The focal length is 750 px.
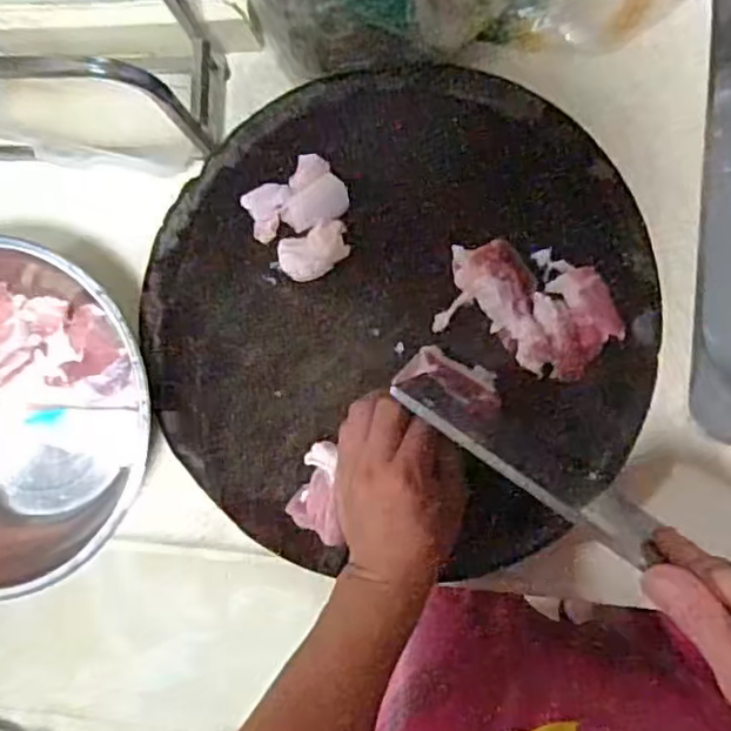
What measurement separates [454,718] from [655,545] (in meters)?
0.163

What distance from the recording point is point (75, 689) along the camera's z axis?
1.702m

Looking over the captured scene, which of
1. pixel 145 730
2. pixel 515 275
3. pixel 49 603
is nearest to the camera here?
pixel 515 275

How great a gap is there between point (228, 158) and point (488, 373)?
24.7 cm

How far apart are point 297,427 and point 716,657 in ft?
0.989

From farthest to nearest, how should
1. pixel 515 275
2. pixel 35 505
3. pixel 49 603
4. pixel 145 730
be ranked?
1. pixel 49 603
2. pixel 145 730
3. pixel 35 505
4. pixel 515 275

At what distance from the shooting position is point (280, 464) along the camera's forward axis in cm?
54.1

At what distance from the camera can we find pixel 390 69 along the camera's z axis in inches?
21.20

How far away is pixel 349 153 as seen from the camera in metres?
0.539

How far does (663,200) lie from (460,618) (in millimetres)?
354

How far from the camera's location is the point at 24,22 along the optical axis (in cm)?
56.3

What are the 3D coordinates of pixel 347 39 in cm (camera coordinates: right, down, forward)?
(-1.4, -21.8, 50.9)

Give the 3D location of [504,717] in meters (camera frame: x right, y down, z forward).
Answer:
(0.084, 0.214, 0.449)

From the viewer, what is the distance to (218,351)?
1.810ft

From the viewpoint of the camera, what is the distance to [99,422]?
584 mm

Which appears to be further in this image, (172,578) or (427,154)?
(172,578)

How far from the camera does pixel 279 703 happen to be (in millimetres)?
416

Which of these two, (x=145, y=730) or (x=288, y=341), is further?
(x=145, y=730)

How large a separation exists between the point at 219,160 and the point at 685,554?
40.6 cm

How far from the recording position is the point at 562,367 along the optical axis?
0.510 m

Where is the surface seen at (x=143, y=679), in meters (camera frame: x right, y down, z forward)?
(-0.458, 0.648, 1.486)

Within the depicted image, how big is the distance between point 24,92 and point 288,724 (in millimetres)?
522

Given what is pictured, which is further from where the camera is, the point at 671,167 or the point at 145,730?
the point at 145,730
